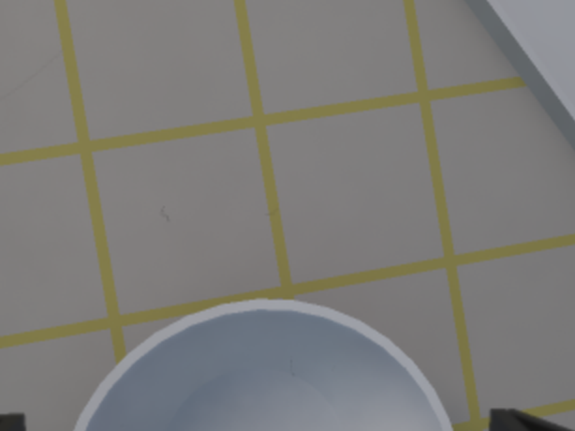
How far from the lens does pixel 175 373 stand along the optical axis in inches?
8.85

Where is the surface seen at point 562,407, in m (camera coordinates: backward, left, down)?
(-0.256, -0.101, 0.070)

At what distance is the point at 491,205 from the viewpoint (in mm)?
253

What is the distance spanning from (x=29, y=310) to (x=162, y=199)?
0.189 feet

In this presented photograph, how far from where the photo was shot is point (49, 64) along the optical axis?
0.232 metres

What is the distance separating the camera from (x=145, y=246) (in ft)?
0.772

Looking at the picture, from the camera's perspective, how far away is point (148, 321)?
0.772ft

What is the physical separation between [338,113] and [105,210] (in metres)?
0.087

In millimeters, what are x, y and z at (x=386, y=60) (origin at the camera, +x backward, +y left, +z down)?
(-248, -35, -55)

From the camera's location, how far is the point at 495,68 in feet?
0.833

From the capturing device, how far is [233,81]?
0.240 meters

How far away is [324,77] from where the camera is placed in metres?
0.245

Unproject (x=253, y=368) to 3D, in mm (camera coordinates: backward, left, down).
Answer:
(-236, 12, 52)

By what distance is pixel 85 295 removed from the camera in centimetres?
23.2
